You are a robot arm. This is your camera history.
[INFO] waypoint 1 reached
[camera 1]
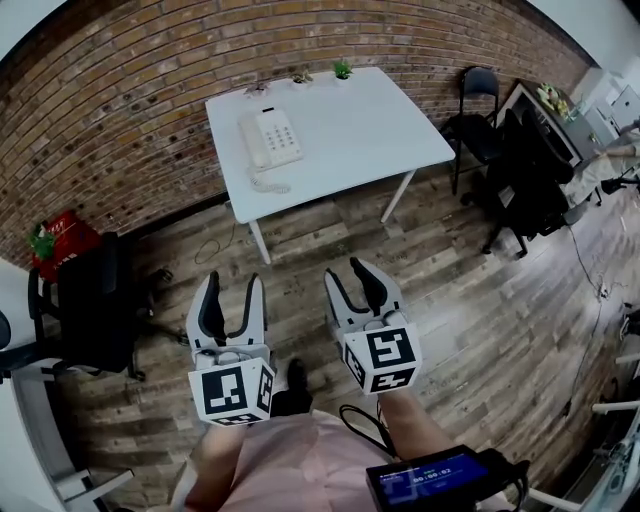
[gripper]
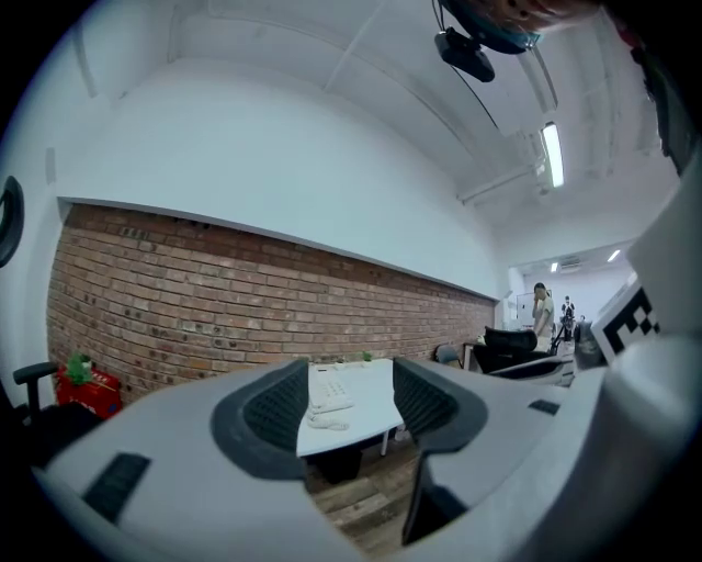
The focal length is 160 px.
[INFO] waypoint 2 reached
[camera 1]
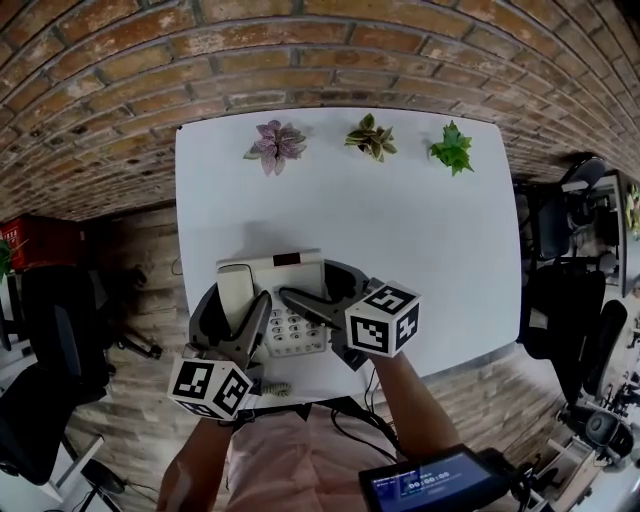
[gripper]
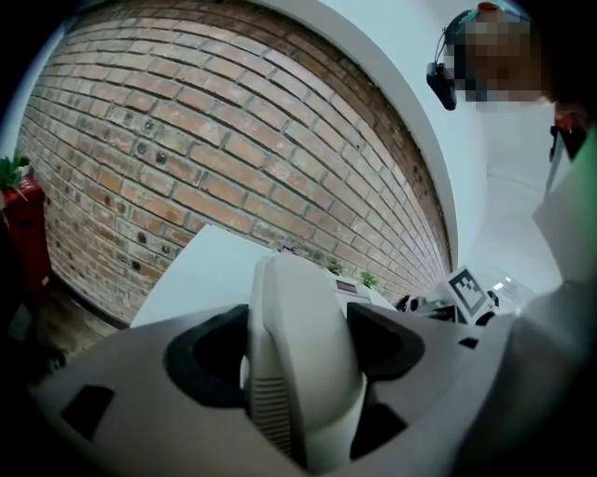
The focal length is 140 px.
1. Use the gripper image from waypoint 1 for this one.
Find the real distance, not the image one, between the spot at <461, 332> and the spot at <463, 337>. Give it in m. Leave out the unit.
0.10
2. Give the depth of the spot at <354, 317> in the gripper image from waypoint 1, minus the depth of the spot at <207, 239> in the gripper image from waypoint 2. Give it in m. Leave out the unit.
0.79
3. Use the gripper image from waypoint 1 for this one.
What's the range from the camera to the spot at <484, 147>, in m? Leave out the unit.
1.48
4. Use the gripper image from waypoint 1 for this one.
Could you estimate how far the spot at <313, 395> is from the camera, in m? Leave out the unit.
0.47
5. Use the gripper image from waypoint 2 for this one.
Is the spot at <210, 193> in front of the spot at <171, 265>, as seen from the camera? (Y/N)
N
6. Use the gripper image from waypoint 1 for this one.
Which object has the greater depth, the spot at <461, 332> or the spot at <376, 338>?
spot at <461, 332>
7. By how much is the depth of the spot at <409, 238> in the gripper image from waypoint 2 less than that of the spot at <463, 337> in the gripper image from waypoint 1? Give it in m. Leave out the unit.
1.10
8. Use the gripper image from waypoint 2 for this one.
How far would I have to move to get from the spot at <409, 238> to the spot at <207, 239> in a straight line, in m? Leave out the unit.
0.92
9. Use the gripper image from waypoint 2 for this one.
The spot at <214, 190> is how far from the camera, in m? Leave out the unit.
0.32
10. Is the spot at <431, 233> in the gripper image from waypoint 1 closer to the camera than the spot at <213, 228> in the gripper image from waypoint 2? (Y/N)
N
